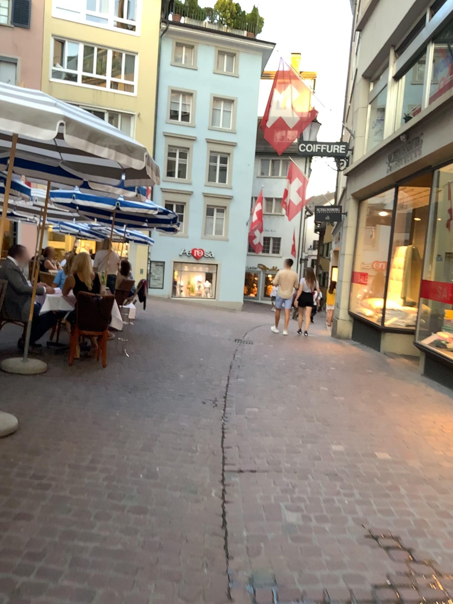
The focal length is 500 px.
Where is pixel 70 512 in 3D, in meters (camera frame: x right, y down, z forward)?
(-0.80, 1.12, 2.62)

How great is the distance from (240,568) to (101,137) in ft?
7.65

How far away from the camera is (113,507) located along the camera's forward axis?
271cm

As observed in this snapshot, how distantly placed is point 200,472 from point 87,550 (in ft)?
3.68

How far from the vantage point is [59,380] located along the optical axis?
196 inches

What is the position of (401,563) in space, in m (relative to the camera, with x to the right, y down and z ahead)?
(0.83, 1.27, 2.39)

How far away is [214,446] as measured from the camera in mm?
3824

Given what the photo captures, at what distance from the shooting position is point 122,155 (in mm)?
2943

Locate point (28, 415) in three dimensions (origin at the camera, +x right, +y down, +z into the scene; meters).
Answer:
(-1.53, 0.93, 3.92)

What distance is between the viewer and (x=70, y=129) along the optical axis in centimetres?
275

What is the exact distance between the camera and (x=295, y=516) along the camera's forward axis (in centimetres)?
281

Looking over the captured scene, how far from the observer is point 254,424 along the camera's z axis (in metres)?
4.35

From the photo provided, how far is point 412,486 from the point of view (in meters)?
3.27

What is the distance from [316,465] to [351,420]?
3.62 feet

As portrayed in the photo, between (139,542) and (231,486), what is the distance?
866 millimetres

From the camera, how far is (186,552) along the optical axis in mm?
2393
